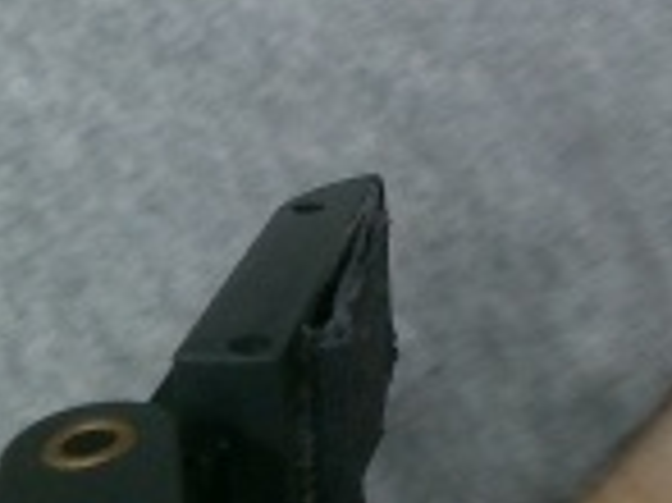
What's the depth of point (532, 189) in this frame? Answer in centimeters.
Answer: 12.1
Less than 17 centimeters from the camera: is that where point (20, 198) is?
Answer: Yes
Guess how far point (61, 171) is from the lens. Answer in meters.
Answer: 0.115
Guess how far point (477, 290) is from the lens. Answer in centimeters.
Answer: 11.8
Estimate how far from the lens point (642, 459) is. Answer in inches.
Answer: 4.6
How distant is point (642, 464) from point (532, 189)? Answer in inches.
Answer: 1.4
